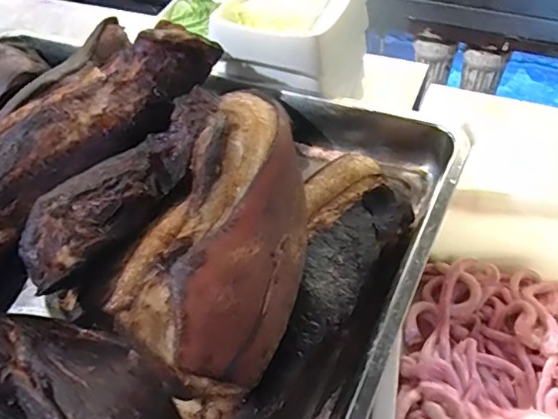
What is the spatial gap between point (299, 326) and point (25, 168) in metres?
0.249

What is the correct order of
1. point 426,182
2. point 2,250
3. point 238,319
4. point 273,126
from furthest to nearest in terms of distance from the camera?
1. point 426,182
2. point 2,250
3. point 273,126
4. point 238,319

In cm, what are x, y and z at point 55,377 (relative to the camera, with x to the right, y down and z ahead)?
(-14.7, 11.0, 34.9)

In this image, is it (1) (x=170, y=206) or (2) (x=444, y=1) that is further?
(2) (x=444, y=1)

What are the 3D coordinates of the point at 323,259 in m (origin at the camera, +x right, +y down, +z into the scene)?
(0.034, 0.037, 0.399)

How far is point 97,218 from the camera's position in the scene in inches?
15.49

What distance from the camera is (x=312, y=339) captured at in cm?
36.7

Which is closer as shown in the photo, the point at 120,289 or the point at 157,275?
the point at 157,275

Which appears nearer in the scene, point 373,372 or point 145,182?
point 373,372

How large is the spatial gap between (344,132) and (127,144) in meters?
0.213

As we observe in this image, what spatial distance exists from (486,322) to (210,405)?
298 mm

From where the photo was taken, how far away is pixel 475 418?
410 millimetres

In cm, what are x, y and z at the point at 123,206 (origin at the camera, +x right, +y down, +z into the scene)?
(-11.8, -0.2, 40.2)

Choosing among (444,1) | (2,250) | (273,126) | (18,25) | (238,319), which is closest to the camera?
(238,319)

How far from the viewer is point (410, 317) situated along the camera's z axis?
517 millimetres

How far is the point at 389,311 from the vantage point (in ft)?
1.203

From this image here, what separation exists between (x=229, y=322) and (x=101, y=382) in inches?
4.10

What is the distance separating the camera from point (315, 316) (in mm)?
370

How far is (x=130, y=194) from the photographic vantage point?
0.405 m

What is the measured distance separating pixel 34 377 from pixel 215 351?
0.127 meters

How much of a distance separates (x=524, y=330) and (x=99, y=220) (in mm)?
376

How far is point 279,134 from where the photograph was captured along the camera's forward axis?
1.216 ft

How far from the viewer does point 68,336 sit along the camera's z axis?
0.390m
